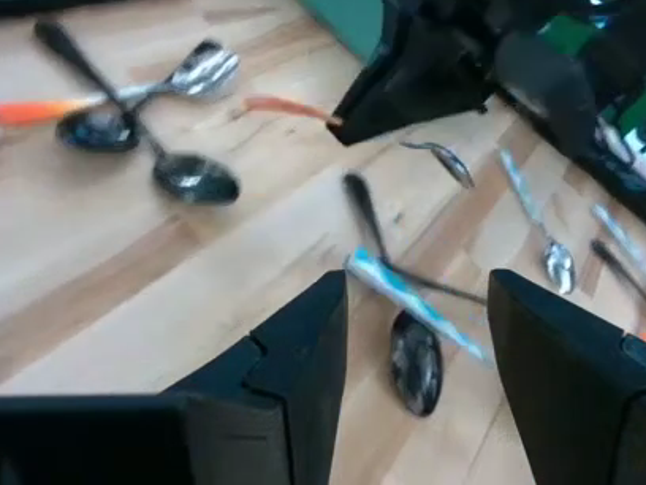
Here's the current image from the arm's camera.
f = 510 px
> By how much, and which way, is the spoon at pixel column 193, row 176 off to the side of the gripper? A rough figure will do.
Left: 13 cm
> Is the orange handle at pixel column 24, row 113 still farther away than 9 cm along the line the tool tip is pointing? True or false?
True
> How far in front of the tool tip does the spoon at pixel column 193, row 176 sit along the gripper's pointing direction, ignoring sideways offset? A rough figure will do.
22 cm
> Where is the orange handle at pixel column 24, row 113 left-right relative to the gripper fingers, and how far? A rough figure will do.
Left: 23 cm
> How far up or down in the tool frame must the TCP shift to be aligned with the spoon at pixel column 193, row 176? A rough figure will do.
Down: 4 cm
